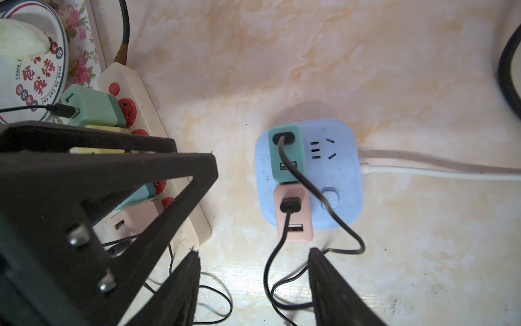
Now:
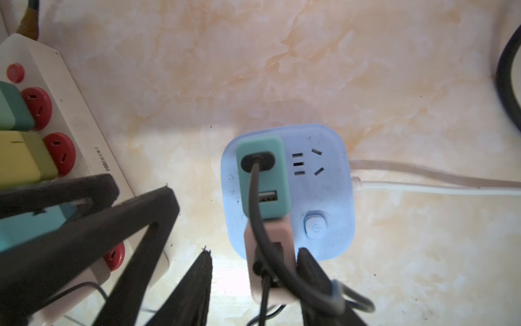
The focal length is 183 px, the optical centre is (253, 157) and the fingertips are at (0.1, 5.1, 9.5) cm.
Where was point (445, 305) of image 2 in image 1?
[454, 280]
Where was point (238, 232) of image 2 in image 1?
[268, 202]
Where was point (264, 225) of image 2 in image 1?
[287, 186]
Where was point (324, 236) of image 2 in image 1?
[336, 207]
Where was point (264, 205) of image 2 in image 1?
[287, 172]
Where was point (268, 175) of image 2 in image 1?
[290, 149]
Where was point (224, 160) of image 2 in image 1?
[257, 149]
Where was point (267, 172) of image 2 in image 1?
[289, 146]
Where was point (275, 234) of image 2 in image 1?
[295, 191]
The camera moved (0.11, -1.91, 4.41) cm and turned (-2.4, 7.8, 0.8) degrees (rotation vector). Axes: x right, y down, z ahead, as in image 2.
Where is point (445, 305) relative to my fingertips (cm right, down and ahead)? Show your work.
In image 1: (454, 280)
Lens distortion: small
Corrected for the turn = (454, 280) rotated by (2.4, -7.8, -0.8) degrees = (403, 253)
Disparity in y = 253 - 305 = -52 px
Pixels from centre = 253 - 157 = 96 px
Depth = (focal length * move down - pixels from centre * move ahead) / disparity = (183 * (-1.91) - 96 * 4.41) / (-52) = (-349.53 - 423.36) / (-52) = -772.89 / (-52) = 14.9 cm
Right of the camera: about 15.6 cm
Down from the camera: about 11.3 cm
From the fingertips = (right, down, depth) - fingertips = (15.6, 11.3, 14.9) - (0.1, 5.1, 9.5) = (15.5, 6.2, 5.4) cm
Between the fingers? no
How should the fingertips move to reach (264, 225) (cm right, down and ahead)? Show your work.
In image 1: (287, 186)
Lens distortion: small
Corrected for the turn = (287, 186) rotated by (2.4, -7.8, -0.8) degrees = (262, 177)
Disparity in y = 177 - 225 = -48 px
Pixels from centre = 177 - 157 = 20 px
Depth = (focal length * move down - pixels from centre * move ahead) / disparity = (183 * (-1.91) - 20 * 4.41) / (-48) = (-349.53 - 88.2) / (-48) = -437.73 / (-48) = 9.1 cm
Right of the camera: about 0.6 cm
Down from the camera: about 3.2 cm
From the fingertips = (right, down, depth) - fingertips = (0.6, 3.2, 9.1) - (0.1, 5.1, 9.5) = (0.5, -1.9, -0.4) cm
Between the fingers? no
